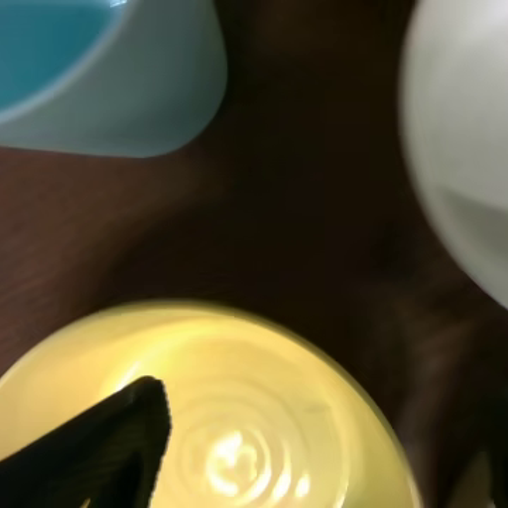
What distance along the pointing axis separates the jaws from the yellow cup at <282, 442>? 4 centimetres
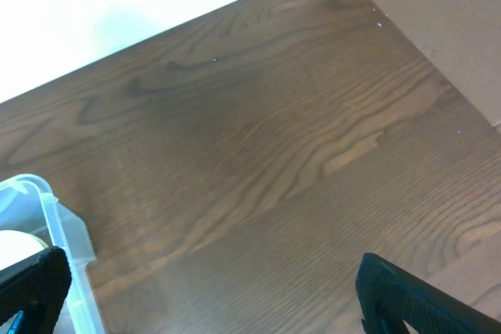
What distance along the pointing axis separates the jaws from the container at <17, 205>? 20 centimetres
